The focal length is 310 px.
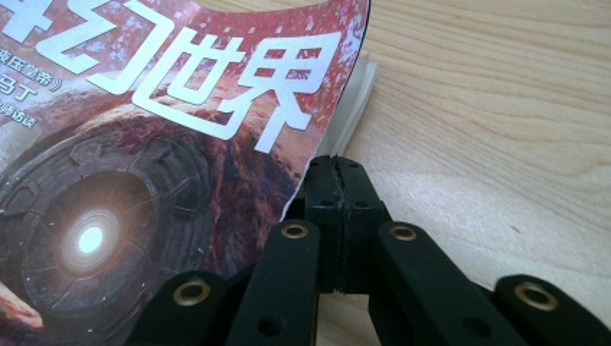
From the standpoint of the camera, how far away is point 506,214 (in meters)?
0.104

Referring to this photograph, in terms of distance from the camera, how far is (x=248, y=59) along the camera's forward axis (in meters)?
0.099

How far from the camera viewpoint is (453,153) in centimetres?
11.5

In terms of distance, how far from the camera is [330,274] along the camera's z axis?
75mm

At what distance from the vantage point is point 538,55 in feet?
0.413

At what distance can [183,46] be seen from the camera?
115 mm

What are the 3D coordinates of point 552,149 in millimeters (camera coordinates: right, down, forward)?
(88, -8, 111)

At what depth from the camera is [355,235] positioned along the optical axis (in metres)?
0.074

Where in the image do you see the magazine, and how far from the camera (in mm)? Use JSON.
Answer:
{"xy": [144, 144], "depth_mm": 98}

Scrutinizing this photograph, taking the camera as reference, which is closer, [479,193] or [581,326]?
[581,326]

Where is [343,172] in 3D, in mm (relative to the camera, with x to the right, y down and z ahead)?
(11, 0, 90)

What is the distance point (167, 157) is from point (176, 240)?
2.6 cm

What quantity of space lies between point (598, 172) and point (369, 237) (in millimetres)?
92

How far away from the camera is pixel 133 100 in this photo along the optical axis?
10.6 centimetres

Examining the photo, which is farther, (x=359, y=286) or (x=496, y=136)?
(x=496, y=136)

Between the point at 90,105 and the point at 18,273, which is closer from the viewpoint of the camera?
the point at 18,273
